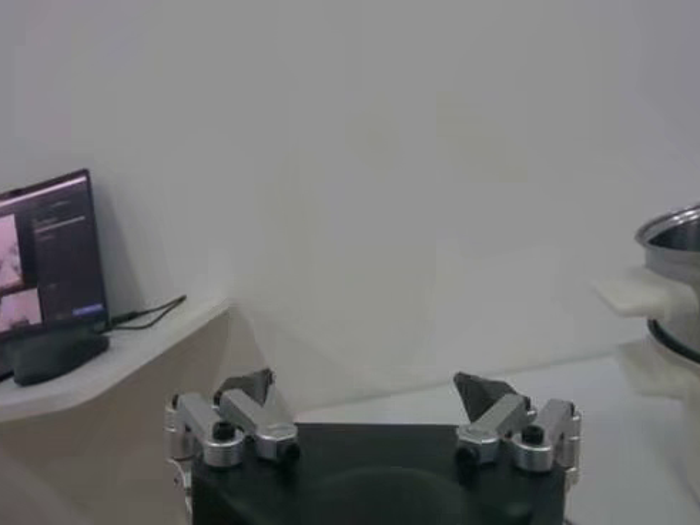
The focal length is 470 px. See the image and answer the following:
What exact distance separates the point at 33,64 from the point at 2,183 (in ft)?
0.703

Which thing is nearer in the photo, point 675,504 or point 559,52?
point 675,504

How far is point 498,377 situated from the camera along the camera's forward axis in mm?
690

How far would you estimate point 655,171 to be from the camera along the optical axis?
0.621 meters

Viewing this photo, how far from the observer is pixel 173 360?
80.5 centimetres

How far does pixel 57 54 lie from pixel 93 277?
371 millimetres

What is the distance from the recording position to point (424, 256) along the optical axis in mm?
697

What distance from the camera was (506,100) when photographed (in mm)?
645

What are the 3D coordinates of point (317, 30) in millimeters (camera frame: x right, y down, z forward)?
(-48, -336, 679)

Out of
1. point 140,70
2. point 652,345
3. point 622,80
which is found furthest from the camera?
point 140,70

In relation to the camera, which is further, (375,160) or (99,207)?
(99,207)

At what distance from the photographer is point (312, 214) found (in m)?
0.720

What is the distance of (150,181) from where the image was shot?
0.764 meters

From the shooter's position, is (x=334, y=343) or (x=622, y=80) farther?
(x=334, y=343)

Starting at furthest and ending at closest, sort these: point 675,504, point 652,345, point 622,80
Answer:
point 622,80 > point 675,504 > point 652,345

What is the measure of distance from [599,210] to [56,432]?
3.310ft

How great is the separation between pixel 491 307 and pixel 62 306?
0.680 meters

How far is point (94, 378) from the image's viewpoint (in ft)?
1.488

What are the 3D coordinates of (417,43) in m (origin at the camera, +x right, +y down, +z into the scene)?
(0.094, -0.306, 0.656)

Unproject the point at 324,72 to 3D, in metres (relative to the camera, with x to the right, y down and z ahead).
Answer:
(-0.038, -0.278, 0.686)

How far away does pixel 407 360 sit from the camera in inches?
28.56

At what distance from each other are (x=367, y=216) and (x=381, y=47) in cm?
23.9

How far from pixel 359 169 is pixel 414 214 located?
0.105 meters
